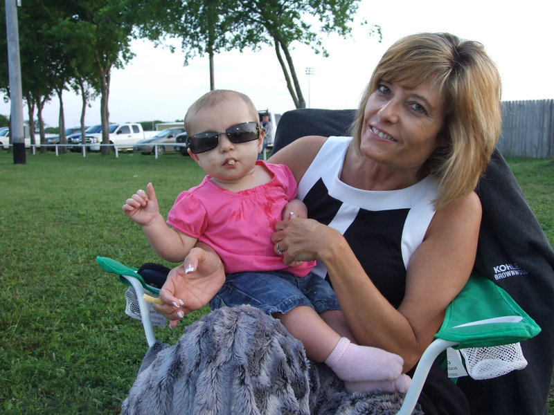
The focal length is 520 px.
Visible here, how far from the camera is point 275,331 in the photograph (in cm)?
154

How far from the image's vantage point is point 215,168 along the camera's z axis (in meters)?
2.02

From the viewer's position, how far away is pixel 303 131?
2975 mm

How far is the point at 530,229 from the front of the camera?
6.30 feet

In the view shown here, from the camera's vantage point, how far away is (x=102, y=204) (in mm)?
8938

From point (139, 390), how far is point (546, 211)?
728 centimetres

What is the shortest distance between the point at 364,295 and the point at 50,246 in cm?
522

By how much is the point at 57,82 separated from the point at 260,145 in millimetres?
31174

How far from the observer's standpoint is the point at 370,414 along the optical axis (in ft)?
5.07

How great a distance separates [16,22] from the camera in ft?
58.3

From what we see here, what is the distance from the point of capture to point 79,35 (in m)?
22.2

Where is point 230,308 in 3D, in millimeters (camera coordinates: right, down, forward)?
(-139, 306, 1559)

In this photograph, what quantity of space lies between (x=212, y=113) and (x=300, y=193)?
1.86 ft

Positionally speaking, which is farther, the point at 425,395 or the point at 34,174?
the point at 34,174

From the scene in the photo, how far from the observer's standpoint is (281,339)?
5.03ft

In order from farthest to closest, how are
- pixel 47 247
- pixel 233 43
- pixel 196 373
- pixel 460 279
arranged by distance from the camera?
pixel 233 43 > pixel 47 247 > pixel 460 279 > pixel 196 373

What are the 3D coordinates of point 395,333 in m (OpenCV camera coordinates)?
(0.40, 0.42, 1.72)

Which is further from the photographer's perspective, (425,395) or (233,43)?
(233,43)

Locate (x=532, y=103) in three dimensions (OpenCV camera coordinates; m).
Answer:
(9.89, -4.04, 20.03)

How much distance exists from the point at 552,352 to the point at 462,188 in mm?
712

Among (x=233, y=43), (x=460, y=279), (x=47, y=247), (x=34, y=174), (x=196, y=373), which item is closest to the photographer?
(x=196, y=373)

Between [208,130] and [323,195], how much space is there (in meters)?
0.56
